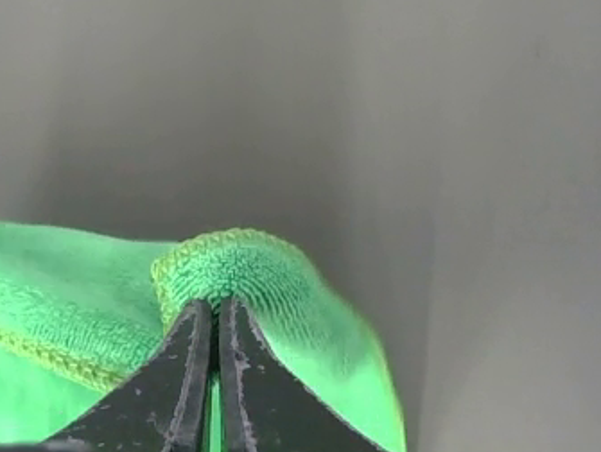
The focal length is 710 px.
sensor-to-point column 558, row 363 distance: 0.308 meters
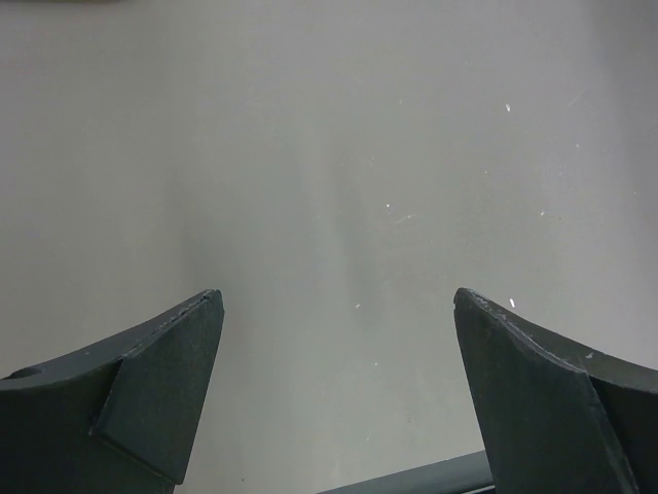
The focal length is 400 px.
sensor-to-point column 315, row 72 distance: 0.368 meters
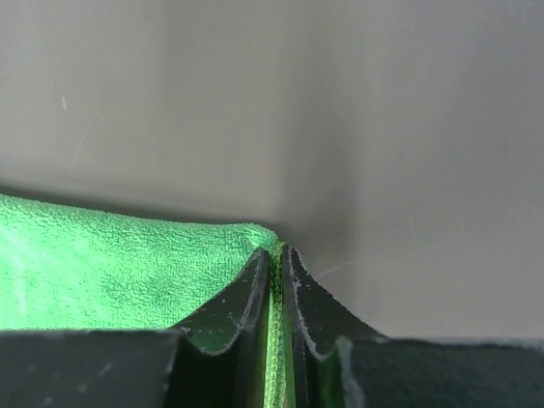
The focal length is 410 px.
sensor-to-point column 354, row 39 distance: 0.132 meters
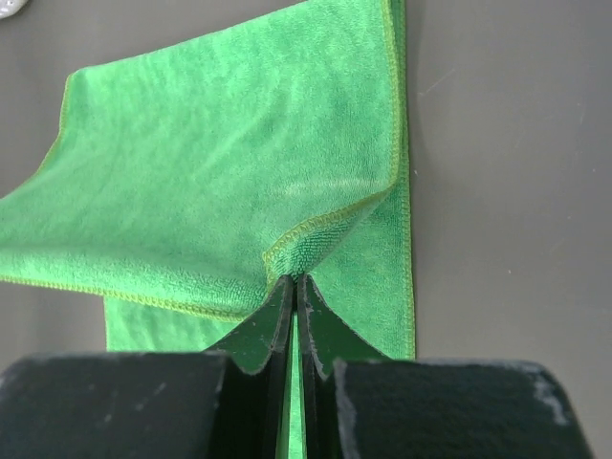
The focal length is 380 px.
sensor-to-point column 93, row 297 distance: 0.369 meters
